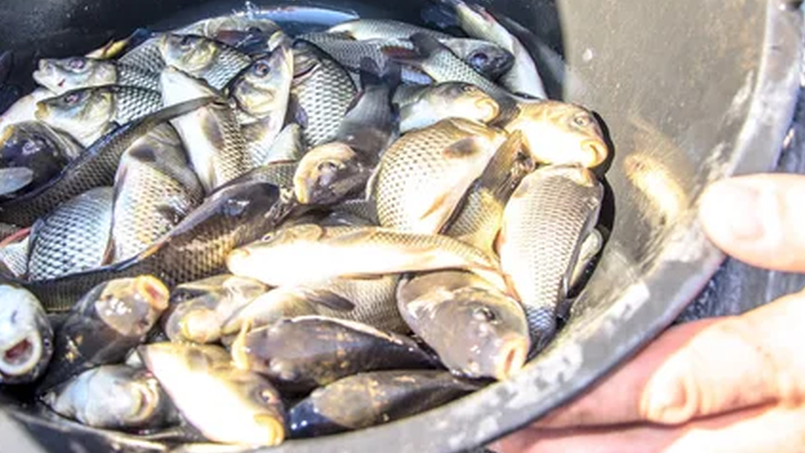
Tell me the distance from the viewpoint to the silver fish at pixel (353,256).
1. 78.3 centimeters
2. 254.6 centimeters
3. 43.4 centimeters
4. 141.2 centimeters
3
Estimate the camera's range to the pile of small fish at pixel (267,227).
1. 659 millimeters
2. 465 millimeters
2
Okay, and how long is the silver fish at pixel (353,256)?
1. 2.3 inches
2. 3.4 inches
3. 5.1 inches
2
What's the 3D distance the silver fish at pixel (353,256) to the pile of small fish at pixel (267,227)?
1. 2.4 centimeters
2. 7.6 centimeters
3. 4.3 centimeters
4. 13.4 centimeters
3
